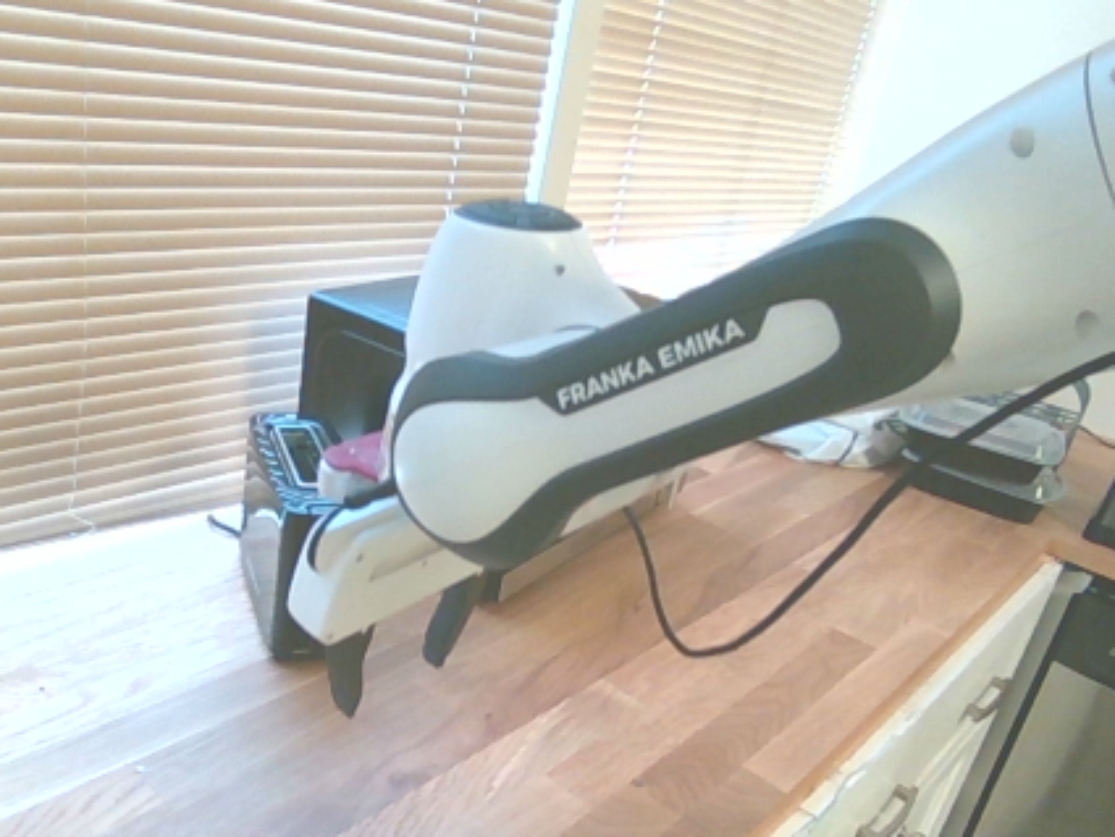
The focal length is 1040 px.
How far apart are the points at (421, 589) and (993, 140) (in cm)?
40.7
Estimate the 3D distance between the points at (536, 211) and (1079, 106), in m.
0.27
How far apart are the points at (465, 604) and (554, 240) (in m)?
0.29
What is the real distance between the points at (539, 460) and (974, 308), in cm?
17.0
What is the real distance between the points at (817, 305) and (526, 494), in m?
0.14
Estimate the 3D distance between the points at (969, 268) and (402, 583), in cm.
37.6
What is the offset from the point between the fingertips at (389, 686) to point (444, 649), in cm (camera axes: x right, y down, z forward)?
3.9, -2.4, 1.1
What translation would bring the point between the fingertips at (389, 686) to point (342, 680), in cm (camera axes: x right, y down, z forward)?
-2.7, -1.3, -5.6
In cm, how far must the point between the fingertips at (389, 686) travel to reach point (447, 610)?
6.8
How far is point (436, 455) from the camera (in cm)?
45.6
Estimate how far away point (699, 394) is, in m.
0.39
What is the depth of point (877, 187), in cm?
37.6
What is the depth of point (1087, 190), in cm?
33.3
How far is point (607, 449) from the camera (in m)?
0.42
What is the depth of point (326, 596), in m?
0.59
